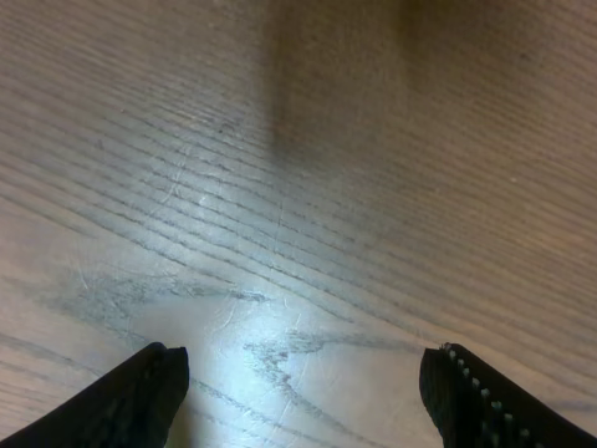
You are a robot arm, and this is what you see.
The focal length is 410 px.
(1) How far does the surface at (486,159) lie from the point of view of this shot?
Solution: 0.184m
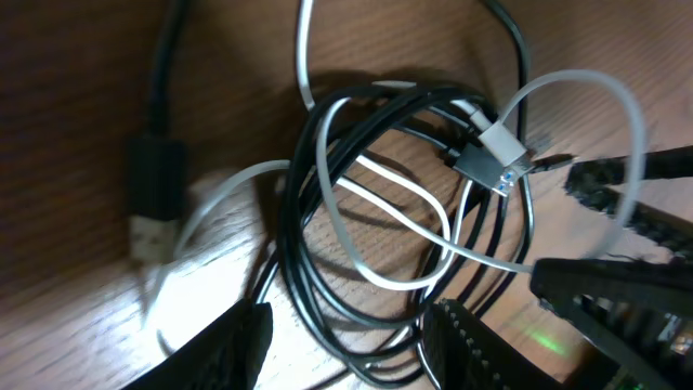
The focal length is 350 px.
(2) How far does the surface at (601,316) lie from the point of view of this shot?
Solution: 0.111m
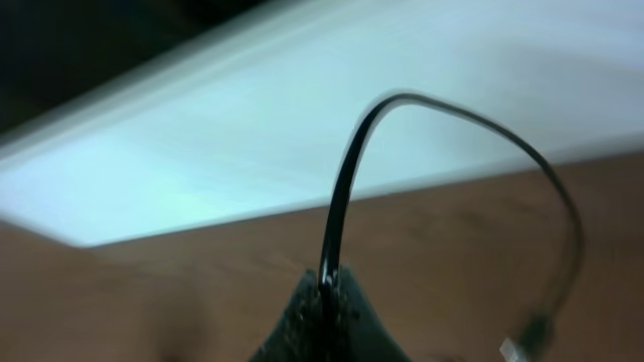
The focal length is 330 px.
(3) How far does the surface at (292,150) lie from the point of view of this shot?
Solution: 0.556m
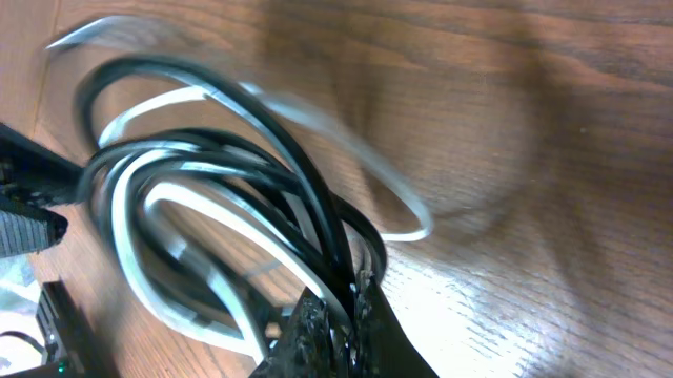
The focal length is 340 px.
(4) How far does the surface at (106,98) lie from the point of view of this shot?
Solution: 0.454m
